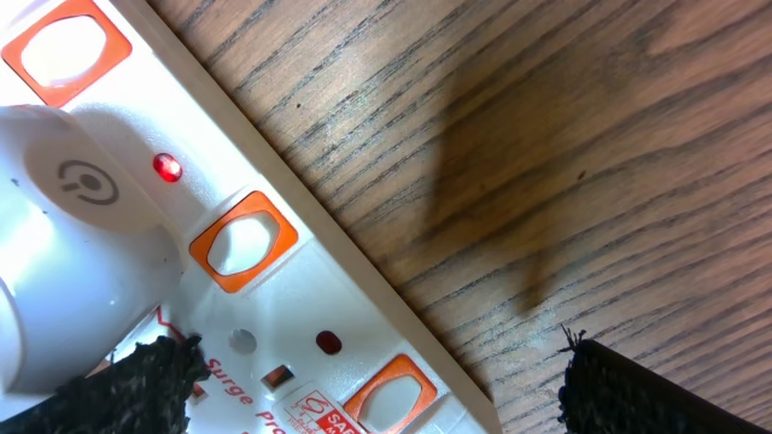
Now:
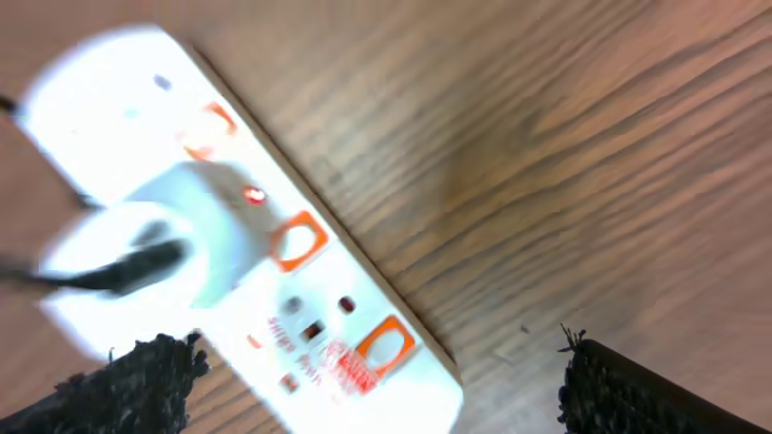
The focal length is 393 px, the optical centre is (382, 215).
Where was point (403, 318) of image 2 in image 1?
[418, 356]
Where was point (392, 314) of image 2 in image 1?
[402, 351]
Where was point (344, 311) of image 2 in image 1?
[324, 352]
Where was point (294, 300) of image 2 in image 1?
[248, 334]
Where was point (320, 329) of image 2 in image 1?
[288, 377]
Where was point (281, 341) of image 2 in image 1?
[230, 391]
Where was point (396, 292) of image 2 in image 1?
[409, 307]
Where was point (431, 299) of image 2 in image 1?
[462, 316]
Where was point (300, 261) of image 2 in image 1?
[254, 273]
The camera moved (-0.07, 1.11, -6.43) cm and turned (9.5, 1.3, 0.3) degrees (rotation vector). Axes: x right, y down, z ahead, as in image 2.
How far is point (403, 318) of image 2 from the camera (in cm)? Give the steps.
Same point in image 1: (418, 356)
Lens distortion: small
Corrected for the turn = (418, 356) rotated by (-9.5, -1.3, -0.3) degrees = (412, 434)
Disparity in y = 434 − 318 = 116 px
Pixels from centre = 434 − 215 = 219 px
Depth = (focal length × move down − pixels from centre × move ahead) ÷ disparity = (393 × 1.11 − 219 × (-6.43)) ÷ 116 = (436.23 − (-1408.17)) ÷ 116 = 1844.4 ÷ 116 = 15.9 cm
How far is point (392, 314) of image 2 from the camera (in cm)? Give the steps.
Same point in image 1: (402, 351)
Lens distortion: small
Corrected for the turn = (402, 351) rotated by (-9.5, -1.3, -0.3) degrees = (395, 429)
Disparity in y = 429 − 314 = 115 px
Pixels from centre = 429 − 215 = 214 px
Depth = (focal length × move down − pixels from centre × move ahead) ÷ disparity = (393 × 1.11 − 214 × (-6.43)) ÷ 115 = (436.23 − (-1376.02)) ÷ 115 = 1812.25 ÷ 115 = 15.8 cm
